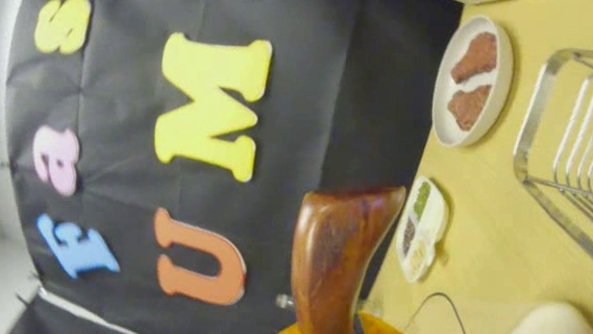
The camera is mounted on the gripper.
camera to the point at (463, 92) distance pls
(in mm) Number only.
429
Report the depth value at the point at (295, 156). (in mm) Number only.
747
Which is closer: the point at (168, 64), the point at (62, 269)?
point at (168, 64)
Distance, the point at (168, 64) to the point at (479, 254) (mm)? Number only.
779
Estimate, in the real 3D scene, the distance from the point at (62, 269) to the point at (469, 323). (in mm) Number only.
1309
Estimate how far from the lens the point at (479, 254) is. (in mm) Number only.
326
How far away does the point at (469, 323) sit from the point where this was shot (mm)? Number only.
298
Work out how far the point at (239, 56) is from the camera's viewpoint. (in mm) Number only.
708
